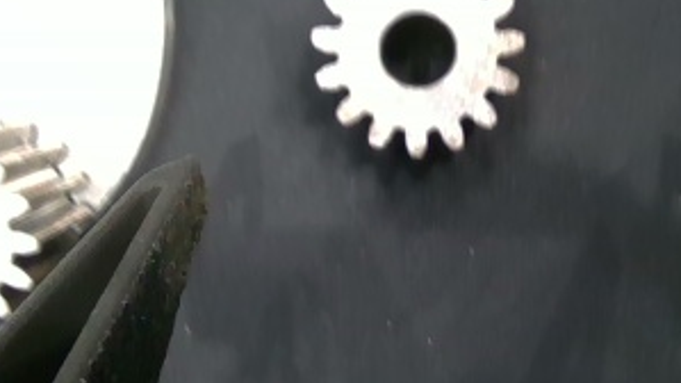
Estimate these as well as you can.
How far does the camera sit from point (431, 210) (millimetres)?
178
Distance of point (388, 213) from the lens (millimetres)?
179
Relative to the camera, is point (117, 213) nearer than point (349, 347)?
Yes
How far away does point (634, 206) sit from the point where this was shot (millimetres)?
171
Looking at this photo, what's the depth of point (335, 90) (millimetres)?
175
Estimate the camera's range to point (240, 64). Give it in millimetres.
176
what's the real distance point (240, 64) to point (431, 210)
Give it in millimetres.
57
